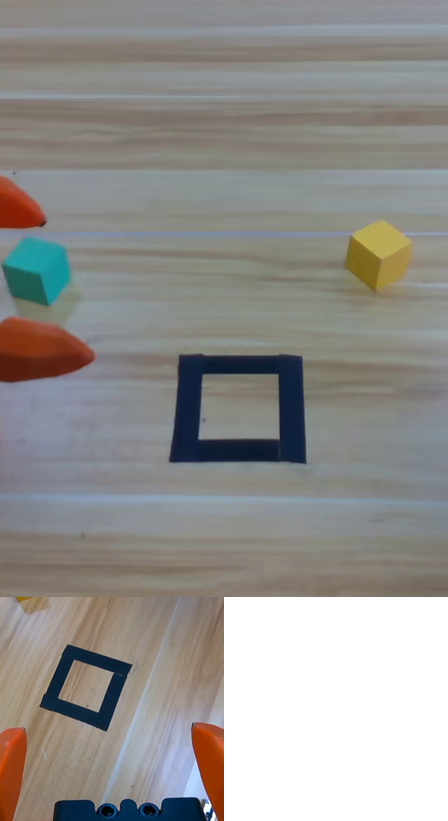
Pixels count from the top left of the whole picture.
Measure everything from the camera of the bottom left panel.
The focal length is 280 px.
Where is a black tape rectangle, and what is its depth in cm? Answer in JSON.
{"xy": [86, 686], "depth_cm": 39.5}
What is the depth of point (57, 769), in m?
0.374
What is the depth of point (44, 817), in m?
0.361
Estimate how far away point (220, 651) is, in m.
0.378
